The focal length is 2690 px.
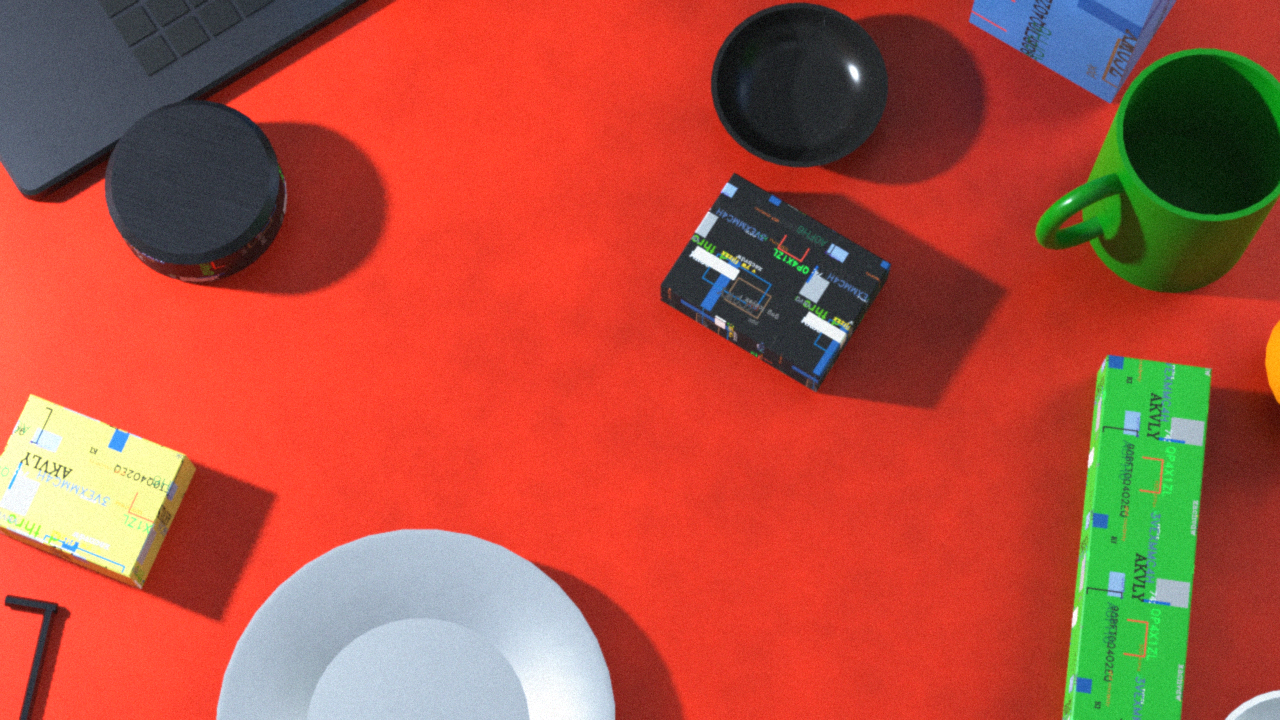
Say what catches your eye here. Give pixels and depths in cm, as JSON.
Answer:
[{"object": "bowl", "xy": [799, 85], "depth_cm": 134.2}, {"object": "mug", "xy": [1187, 160], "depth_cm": 132.9}]

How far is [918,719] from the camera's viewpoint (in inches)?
49.49

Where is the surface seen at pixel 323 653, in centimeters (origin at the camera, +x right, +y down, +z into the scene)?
(-14.9, 13.8, 126.3)

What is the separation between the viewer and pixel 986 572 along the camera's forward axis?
1.276 metres

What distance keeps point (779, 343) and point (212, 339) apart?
0.277 m

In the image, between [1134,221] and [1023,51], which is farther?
[1023,51]

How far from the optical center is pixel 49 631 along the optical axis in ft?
4.167

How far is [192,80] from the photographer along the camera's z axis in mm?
1339

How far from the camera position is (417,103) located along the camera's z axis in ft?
4.418

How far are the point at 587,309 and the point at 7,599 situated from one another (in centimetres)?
31.0

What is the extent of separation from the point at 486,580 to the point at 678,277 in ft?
0.564

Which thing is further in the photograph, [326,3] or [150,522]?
[326,3]

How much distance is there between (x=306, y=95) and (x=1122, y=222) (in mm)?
409

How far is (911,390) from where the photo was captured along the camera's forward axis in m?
1.302

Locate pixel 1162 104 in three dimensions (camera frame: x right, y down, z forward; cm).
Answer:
(25.1, -12.3, 129.1)

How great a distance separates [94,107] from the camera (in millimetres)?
1335

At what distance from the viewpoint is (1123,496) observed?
4.108 feet
